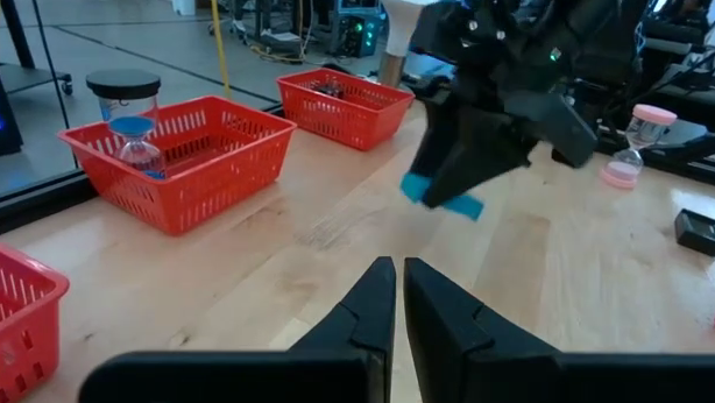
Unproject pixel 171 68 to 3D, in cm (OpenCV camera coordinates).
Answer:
(-161.4, -115.8, 328.7)

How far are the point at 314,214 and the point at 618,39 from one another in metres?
0.498

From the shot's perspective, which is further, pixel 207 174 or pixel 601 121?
pixel 601 121

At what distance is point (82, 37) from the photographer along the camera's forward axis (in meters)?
3.696

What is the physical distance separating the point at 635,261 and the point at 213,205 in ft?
1.242

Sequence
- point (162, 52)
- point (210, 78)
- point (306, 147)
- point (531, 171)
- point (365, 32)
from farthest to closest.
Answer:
point (365, 32) > point (162, 52) > point (210, 78) > point (531, 171) > point (306, 147)

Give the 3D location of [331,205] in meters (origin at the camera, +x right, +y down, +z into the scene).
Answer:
(-0.024, 0.004, 0.350)

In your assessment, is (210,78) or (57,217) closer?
(57,217)

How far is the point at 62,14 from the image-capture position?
4333 millimetres

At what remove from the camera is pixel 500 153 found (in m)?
0.263

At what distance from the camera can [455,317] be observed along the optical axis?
7.0 cm

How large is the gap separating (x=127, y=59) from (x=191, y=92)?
980 mm

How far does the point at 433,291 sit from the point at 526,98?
17.5cm

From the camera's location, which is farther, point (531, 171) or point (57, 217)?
point (531, 171)

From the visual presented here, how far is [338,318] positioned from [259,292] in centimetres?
19.4

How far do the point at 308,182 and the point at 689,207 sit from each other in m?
0.471

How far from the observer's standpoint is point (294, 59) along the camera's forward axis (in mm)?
3957

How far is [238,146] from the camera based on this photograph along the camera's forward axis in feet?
1.284

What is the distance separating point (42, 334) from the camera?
0.553 ft

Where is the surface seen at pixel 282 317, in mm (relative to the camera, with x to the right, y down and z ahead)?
(-47, 72, 235)

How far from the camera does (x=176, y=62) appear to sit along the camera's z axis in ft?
11.257

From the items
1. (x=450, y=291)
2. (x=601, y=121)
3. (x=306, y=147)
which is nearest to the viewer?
(x=450, y=291)

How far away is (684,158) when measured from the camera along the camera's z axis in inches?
21.49
